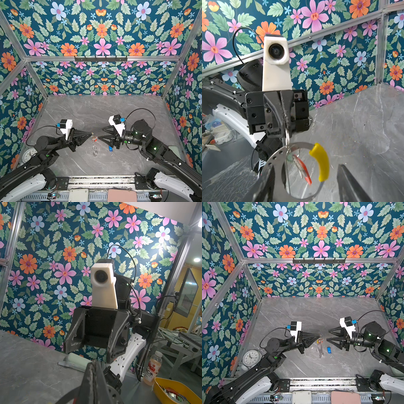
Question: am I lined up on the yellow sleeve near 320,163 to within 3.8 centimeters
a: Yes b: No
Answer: a: Yes

